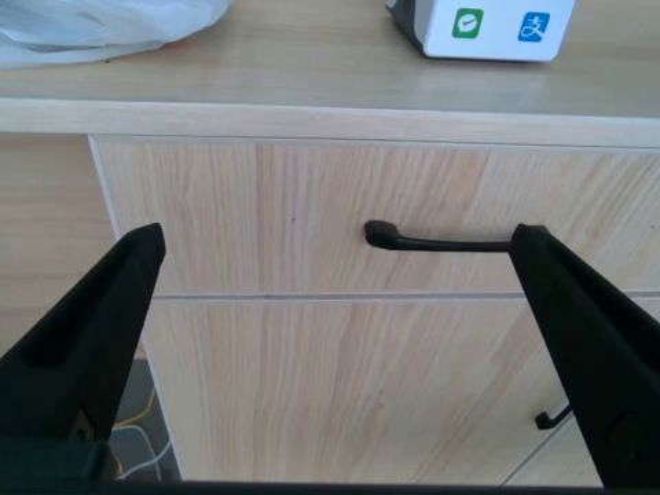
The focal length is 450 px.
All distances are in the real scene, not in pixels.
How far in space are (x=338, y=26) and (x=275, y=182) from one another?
0.16 meters

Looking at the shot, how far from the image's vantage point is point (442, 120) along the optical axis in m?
0.25

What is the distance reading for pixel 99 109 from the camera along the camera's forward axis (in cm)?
22.2

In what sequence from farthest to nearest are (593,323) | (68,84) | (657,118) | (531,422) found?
(531,422) > (657,118) > (68,84) > (593,323)

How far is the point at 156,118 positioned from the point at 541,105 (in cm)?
21.2

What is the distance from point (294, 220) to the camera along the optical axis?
0.927 ft

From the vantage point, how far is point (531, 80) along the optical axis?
0.29 metres

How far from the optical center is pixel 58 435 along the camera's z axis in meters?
0.07

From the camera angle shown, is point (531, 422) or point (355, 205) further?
point (531, 422)

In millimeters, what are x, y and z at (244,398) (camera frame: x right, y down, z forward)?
(-81, 141, 424)

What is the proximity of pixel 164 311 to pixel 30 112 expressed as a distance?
0.16m

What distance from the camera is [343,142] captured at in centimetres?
24.4

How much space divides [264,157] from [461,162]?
11.2 cm

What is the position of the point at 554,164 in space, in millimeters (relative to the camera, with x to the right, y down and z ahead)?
(132, -49, 274)

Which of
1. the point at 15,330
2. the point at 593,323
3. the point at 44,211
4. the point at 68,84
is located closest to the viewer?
the point at 593,323

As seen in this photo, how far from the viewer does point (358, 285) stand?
1.082 ft

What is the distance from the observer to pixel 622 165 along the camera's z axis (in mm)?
281

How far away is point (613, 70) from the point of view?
0.33m

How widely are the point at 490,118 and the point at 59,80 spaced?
22.8cm

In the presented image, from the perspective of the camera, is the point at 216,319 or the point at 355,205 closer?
the point at 355,205

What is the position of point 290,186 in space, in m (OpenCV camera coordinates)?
(-0.023, -0.036, 0.264)

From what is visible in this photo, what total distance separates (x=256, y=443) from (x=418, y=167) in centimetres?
37.2

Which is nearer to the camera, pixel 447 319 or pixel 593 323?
pixel 593 323
